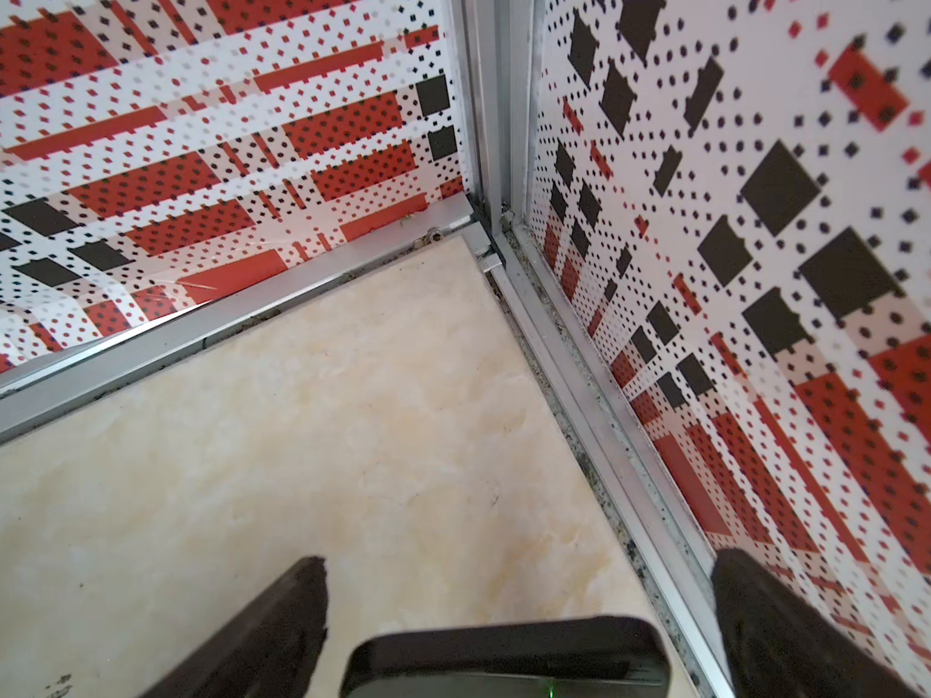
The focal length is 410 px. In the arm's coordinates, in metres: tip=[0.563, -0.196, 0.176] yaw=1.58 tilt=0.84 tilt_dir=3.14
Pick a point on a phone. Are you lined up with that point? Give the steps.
Phone: at (580, 672)
Spot straight below the gripper: (513, 550)
Error right in the picture ≈ 0.014 m
Error up in the picture ≈ -0.014 m
Picture right, in the arm's axes = (cos(yaw), sin(yaw)) = (cos(1.58), sin(1.58)) = (-0.009, 1.000)
Picture up, in the arm's axes = (-sin(yaw), cos(yaw)) = (-1.000, -0.009)
Move = error right * picture right + error up * picture up = 0.014 * (-0.009, 1.000) + (-0.014) * (-1.000, -0.009) = (0.014, 0.014) m
New position = tip + move = (0.563, -0.196) + (0.014, 0.014) = (0.577, -0.182) m
Length of the move = sqrt(0.014^2 + 0.014^2) = 0.01980 m
Lined up (within 0.02 m)? 0.01980 < 0.02, so yes
